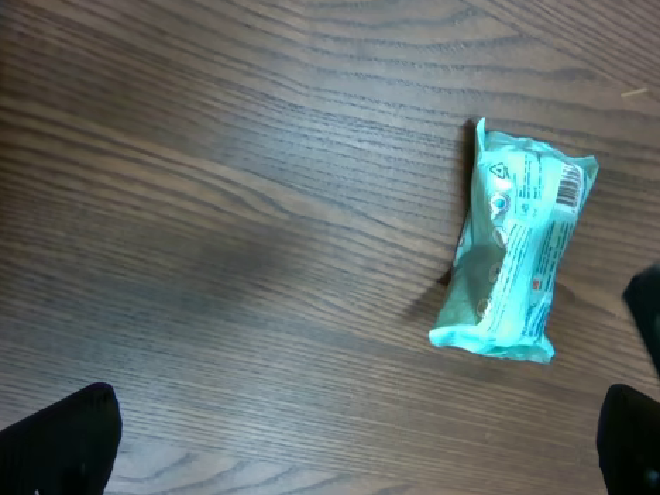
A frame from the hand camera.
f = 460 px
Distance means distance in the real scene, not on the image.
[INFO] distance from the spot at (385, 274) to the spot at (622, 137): 17 centimetres
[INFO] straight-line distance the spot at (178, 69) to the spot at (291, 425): 20 centimetres
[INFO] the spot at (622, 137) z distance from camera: 27 centimetres
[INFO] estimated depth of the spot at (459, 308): 25 centimetres
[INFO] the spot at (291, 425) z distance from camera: 27 centimetres
